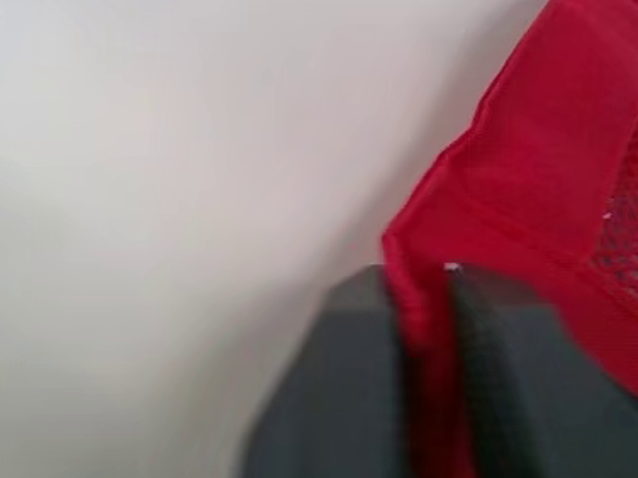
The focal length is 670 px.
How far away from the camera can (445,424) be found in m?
0.08

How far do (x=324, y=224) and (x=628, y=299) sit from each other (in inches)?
2.17

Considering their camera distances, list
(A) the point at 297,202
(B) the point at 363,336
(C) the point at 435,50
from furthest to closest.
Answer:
(C) the point at 435,50 > (A) the point at 297,202 > (B) the point at 363,336

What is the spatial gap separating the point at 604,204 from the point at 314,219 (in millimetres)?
56

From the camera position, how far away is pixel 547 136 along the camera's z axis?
125 millimetres

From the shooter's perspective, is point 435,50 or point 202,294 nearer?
point 202,294

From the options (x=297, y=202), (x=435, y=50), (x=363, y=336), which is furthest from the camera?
(x=435, y=50)

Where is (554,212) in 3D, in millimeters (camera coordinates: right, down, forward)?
(42, -5, 115)

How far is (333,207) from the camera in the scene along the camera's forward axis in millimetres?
116

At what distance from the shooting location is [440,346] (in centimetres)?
8.6

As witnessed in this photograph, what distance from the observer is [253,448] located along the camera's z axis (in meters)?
0.07

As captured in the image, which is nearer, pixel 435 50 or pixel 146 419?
pixel 146 419

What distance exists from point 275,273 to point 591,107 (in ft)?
0.26

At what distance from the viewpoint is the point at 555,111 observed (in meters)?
0.13

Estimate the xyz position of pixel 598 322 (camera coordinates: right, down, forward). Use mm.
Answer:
(47, 14, 109)

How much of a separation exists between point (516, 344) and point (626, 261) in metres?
0.06

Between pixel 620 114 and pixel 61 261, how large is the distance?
4.49 inches

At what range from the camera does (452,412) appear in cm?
8.3

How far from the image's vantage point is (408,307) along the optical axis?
85 mm

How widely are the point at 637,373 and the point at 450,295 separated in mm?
44

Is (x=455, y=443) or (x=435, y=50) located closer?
(x=455, y=443)

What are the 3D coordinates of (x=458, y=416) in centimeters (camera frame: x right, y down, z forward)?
(1.7, 2.2, 8.2)

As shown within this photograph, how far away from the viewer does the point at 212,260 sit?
101 millimetres
